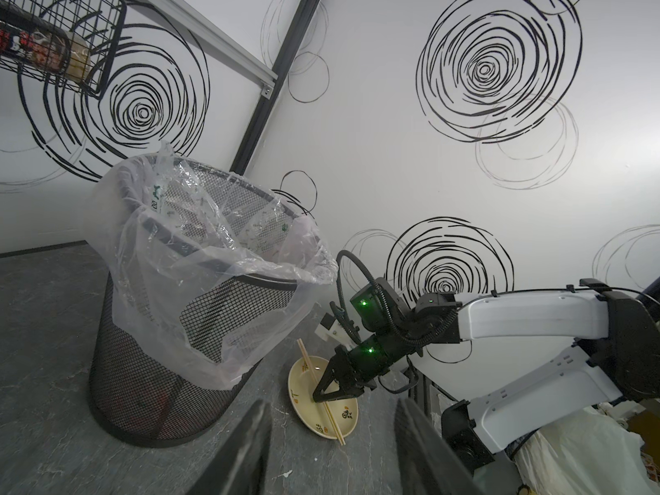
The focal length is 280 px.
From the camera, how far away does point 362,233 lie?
769 millimetres

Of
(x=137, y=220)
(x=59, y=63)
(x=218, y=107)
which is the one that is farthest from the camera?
(x=218, y=107)

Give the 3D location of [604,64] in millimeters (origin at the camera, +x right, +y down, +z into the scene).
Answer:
(559, -348, 563)

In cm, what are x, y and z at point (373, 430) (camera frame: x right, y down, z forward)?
(8.3, 33.2, 53.1)

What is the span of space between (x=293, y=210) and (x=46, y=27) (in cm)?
28.5

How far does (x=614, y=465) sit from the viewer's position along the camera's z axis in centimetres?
55.5

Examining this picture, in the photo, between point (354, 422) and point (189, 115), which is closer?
point (354, 422)

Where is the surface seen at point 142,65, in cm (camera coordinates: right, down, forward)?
(-32.0, -29.0, 47.6)

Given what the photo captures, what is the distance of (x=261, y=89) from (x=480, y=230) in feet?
2.172

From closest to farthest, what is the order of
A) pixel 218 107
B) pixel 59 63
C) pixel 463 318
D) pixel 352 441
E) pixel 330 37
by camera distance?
pixel 59 63 < pixel 463 318 < pixel 352 441 < pixel 218 107 < pixel 330 37

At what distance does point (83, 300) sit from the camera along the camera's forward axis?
429 mm

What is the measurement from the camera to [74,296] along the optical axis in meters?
0.427

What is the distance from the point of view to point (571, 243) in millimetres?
631

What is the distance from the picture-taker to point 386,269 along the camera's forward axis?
30.21 inches

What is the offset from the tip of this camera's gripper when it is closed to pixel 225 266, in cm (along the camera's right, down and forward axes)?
(-7.7, -3.8, 10.9)

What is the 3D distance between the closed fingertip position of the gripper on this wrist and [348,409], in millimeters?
499

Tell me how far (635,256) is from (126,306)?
916 millimetres

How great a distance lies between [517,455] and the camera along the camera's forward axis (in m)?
0.681

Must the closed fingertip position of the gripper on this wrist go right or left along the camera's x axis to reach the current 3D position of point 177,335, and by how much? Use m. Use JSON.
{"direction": "left", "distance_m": 0.126}

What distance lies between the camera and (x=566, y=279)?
2.113 feet

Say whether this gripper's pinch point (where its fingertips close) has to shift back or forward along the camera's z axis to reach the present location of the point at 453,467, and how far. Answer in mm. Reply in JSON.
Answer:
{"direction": "back", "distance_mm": 32}

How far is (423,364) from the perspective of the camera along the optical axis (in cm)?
77.8

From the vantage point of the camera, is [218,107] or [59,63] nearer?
[59,63]

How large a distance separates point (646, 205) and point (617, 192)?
0.197 feet

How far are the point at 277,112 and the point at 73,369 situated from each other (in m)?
0.685

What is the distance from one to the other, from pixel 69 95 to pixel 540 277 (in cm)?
96.8
